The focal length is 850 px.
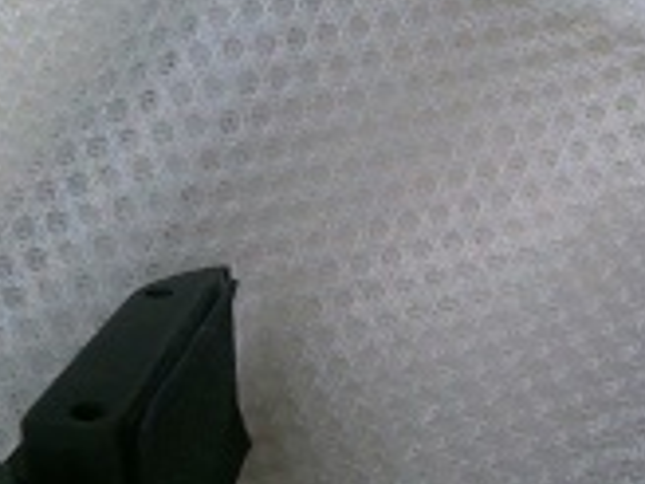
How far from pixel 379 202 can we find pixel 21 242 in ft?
0.141

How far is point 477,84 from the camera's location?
0.353 feet

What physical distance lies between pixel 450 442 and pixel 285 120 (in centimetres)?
4.4

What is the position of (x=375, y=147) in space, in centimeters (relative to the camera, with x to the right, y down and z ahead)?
(0.7, -1.2, 10.7)

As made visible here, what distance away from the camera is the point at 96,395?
73 millimetres

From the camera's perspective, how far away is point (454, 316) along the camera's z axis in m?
0.101

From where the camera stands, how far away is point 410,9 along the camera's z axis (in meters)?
0.111

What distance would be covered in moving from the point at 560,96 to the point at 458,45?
0.048 feet

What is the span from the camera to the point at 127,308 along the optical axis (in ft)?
0.299

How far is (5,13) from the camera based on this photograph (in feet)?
0.452

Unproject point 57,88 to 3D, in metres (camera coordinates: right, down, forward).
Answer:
(-0.038, -0.022, 0.131)

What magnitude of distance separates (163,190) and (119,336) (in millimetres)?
28

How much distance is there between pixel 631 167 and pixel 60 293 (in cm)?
7.0

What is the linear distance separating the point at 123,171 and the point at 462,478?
0.055m

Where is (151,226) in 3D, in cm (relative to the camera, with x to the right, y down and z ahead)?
(-2.0, -0.2, 10.7)

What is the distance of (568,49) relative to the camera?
0.106 m

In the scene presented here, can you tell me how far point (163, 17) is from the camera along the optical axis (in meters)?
0.116

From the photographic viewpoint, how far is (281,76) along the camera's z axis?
0.110m
